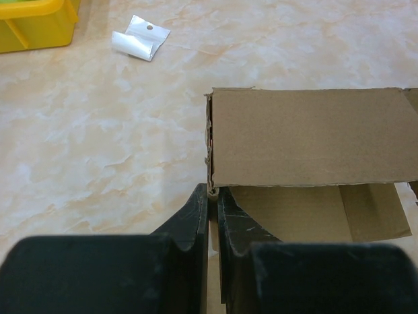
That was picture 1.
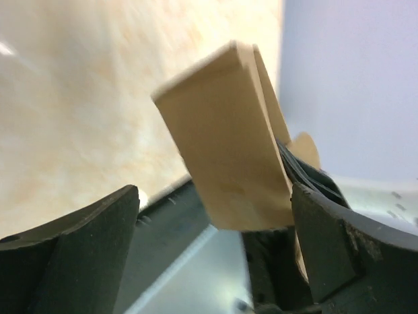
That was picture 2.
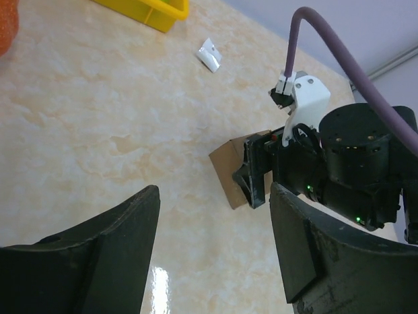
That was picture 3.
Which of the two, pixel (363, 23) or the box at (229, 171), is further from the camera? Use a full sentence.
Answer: Of pixel (363, 23) and the box at (229, 171), the one with the larger depth is pixel (363, 23).
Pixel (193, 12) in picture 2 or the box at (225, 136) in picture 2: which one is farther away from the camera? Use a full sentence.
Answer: From the camera's viewpoint, the farther of pixel (193, 12) in picture 2 and the box at (225, 136) in picture 2 is pixel (193, 12) in picture 2.
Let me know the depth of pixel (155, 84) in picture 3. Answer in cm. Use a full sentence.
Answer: The range from the camera to pixel (155, 84) in picture 3 is 44.9 centimeters.
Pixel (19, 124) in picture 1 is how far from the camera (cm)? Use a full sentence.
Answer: Pixel (19, 124) in picture 1 is at a depth of 28.1 centimeters.
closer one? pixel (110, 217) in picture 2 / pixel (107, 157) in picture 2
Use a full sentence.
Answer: Weighing pixel (110, 217) in picture 2 against pixel (107, 157) in picture 2 for camera distance, the nearer is pixel (110, 217) in picture 2.
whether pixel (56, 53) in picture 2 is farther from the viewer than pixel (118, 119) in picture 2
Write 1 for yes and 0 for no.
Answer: 0
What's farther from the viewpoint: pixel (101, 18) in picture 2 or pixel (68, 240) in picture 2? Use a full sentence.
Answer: Of pixel (101, 18) in picture 2 and pixel (68, 240) in picture 2, the one with the larger depth is pixel (101, 18) in picture 2.
